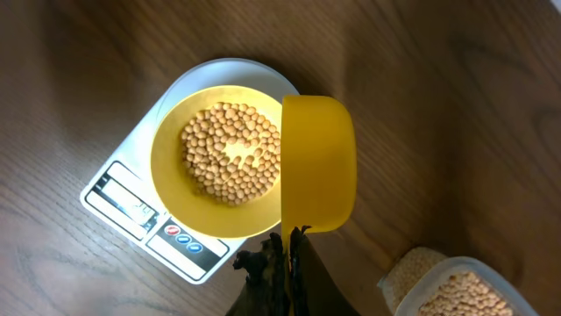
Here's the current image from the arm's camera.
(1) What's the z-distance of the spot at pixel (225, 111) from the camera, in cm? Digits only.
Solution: 24
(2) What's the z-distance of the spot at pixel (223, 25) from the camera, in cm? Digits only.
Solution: 27
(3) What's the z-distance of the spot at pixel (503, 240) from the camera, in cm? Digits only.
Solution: 36
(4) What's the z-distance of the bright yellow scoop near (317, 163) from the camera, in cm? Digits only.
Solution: 11
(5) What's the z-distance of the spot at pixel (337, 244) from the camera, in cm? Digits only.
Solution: 33
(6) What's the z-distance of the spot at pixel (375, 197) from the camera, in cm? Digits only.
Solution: 33
